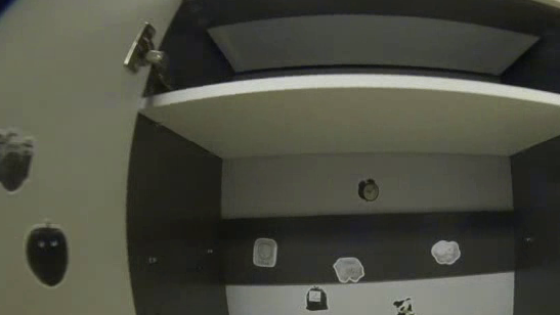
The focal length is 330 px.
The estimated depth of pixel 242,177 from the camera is 53.8cm.
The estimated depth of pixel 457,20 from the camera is 36.9cm.
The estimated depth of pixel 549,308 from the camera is 27.4cm.
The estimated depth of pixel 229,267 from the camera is 50.4cm.
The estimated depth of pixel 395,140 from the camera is 43.1cm.
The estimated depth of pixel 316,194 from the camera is 49.9cm.
